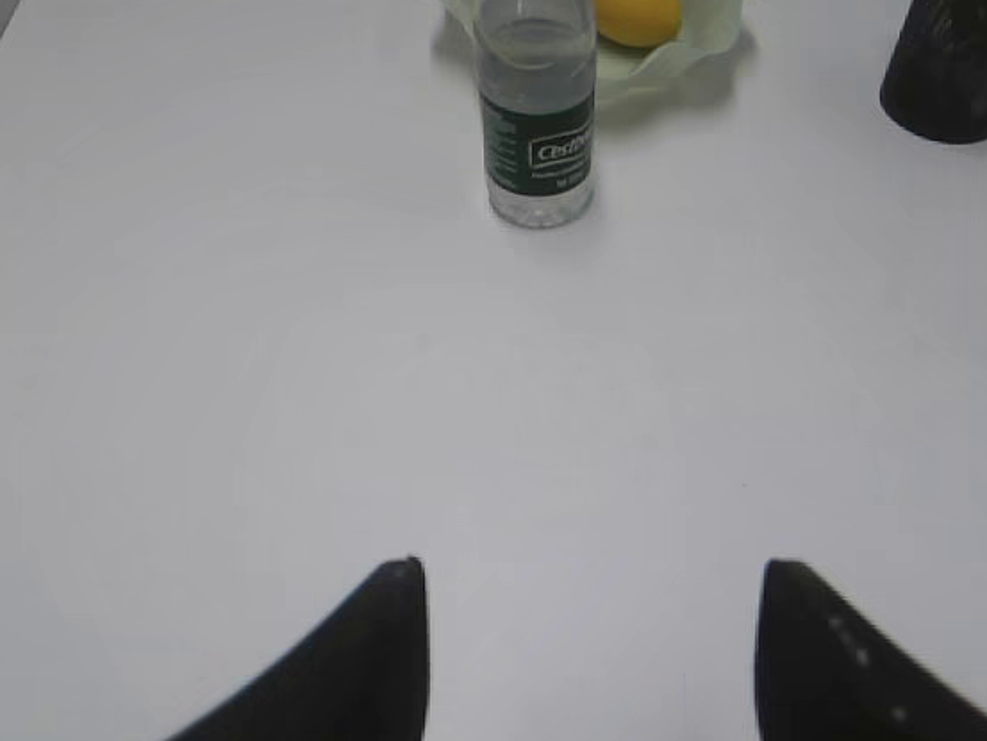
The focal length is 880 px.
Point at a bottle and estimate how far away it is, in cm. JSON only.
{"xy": [538, 45], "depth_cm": 39.9}
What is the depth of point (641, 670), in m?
0.342
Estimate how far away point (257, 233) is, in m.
0.475
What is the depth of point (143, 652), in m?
0.341
